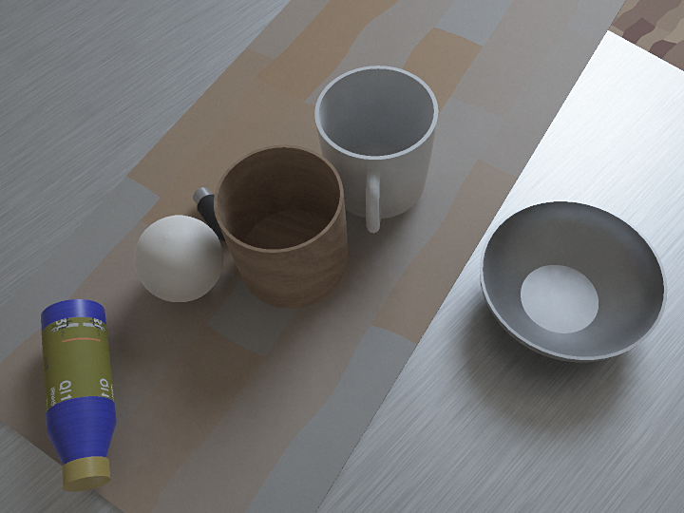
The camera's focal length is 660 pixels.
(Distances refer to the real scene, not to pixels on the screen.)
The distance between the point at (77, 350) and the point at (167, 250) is 93 mm.
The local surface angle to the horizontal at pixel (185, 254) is 34°.
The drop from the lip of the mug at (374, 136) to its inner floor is 84 mm.
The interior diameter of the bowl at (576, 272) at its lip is 126 mm.
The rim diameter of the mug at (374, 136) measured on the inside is 87 mm.
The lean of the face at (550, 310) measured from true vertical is 90°.
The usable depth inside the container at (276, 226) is 81 mm.
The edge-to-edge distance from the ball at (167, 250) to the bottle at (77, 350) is 34 mm.
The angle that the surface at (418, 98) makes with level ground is 88°.
